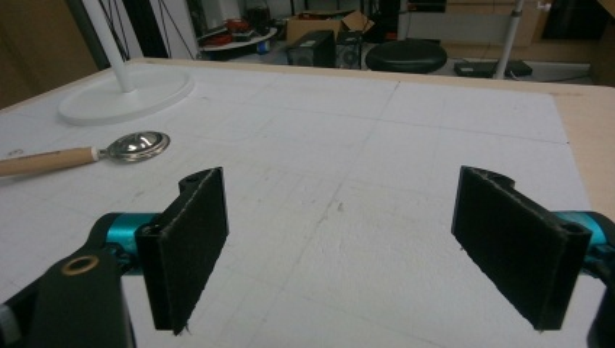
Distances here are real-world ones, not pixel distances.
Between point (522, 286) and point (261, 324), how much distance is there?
0.522ft

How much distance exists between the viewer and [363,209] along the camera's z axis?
268 millimetres

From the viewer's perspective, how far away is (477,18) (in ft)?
5.591

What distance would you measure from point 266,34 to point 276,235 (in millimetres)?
3184

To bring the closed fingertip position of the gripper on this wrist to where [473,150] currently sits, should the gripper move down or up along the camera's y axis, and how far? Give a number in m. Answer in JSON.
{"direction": "up", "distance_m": 0.031}

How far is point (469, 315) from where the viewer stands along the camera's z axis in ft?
0.618

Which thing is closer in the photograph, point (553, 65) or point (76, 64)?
point (76, 64)

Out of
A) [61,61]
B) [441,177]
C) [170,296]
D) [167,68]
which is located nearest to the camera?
[170,296]

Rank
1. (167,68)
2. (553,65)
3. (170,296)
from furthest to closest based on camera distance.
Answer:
1. (553,65)
2. (167,68)
3. (170,296)

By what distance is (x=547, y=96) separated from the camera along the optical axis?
0.404 meters

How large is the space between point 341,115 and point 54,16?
1917 mm

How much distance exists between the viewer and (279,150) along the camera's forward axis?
356 mm

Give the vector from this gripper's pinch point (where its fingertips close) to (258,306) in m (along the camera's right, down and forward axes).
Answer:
(-0.040, 0.080, 0.092)

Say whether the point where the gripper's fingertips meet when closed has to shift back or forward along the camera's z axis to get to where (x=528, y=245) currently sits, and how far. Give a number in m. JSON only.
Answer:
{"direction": "back", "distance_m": 0.041}

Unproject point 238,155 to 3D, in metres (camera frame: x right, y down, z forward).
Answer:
(-0.077, -0.020, 0.352)

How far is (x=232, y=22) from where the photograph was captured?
2.962 m

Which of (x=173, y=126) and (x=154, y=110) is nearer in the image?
(x=173, y=126)

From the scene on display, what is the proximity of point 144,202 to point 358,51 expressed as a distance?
1.745 meters

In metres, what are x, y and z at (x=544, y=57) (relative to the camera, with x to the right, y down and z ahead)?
(1.618, -0.793, 2.132)

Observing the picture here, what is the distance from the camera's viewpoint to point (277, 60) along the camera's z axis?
276.6 centimetres

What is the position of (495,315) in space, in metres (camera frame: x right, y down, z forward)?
(0.112, 0.085, 0.187)

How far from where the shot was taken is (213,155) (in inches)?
14.04

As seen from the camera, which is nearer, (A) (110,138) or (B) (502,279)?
(B) (502,279)

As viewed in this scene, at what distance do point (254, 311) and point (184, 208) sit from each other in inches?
5.93

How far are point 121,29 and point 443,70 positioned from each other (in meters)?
1.834

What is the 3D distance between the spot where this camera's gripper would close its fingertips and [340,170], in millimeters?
204

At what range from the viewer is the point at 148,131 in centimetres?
42.2
